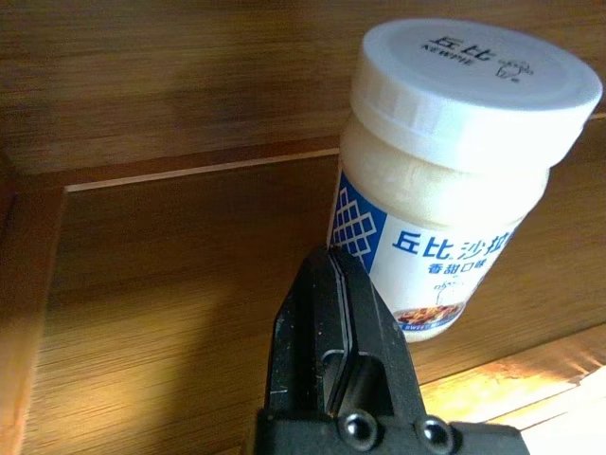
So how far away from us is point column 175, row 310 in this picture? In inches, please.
5.9 in
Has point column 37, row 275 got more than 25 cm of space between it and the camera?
no
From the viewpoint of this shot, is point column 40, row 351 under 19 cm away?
yes
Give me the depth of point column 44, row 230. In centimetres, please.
18.2 cm
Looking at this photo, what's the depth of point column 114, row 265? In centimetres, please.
16.7 cm
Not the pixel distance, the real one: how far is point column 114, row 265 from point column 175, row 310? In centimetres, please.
4.1 cm
